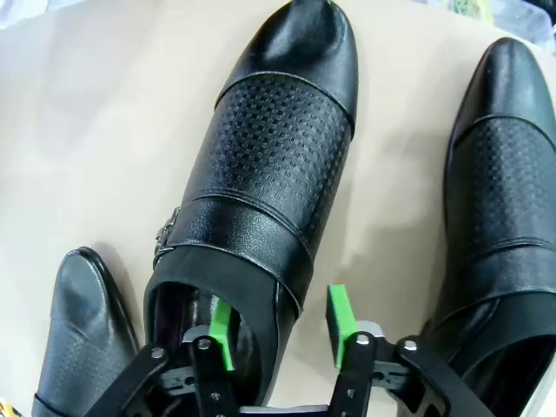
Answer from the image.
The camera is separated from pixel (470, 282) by 12.3 centimeters.
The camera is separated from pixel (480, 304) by 11.2 centimeters.
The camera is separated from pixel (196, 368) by 8.7 centimeters.
